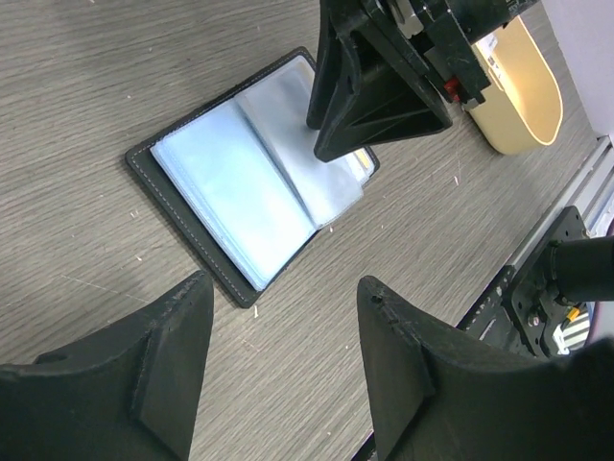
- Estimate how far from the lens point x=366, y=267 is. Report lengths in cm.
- 29.4 cm
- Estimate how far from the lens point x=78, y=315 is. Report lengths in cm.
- 18.3 cm
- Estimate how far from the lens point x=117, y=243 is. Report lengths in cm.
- 19.8 cm
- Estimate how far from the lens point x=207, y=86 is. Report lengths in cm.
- 24.2 cm
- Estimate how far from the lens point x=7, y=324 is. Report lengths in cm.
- 16.7 cm
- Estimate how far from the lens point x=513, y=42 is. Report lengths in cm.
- 42.9 cm
